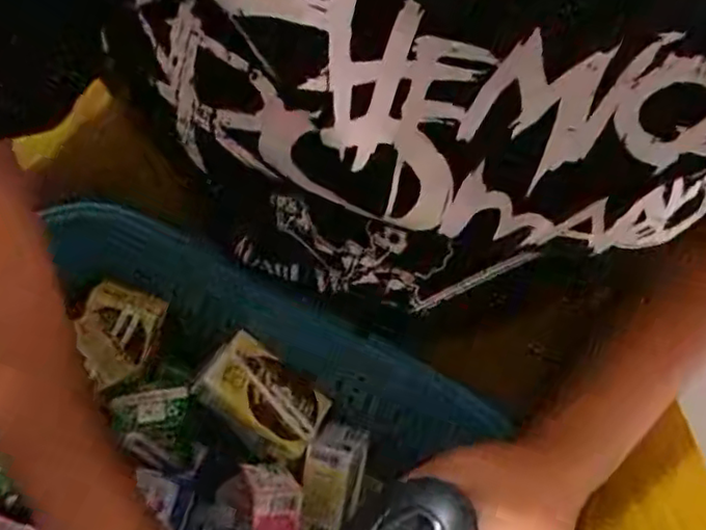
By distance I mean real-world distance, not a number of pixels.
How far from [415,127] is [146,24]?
11.3cm

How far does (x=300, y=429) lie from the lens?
45.5cm

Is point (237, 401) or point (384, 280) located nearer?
point (384, 280)

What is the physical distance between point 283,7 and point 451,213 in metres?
0.11

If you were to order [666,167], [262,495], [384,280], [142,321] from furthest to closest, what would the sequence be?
[142,321] → [262,495] → [384,280] → [666,167]

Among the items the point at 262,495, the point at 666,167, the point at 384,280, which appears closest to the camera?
the point at 666,167

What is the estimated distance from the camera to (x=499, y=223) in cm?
26.5

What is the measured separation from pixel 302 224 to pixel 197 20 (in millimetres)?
135

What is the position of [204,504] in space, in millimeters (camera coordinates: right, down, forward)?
(-106, 170, 460)

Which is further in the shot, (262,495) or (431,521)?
(262,495)

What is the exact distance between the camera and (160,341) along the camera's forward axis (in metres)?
0.47

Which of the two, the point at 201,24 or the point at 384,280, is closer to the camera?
the point at 201,24

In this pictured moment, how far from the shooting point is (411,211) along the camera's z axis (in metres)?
0.27

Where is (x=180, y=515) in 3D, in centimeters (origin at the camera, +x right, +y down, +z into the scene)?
(-12.0, 17.4, 45.0)

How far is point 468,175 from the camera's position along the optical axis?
0.25 meters

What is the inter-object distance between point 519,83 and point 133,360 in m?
0.34

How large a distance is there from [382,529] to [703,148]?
18.6 centimetres

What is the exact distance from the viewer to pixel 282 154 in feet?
0.89

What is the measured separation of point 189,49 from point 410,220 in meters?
0.11

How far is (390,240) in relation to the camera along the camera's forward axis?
0.34 m

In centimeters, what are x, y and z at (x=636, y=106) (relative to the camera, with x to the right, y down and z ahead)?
(9.6, -5.4, 21.8)

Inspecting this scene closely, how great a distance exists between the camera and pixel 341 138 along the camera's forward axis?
24.1 centimetres

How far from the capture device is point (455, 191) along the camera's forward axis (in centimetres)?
25.9
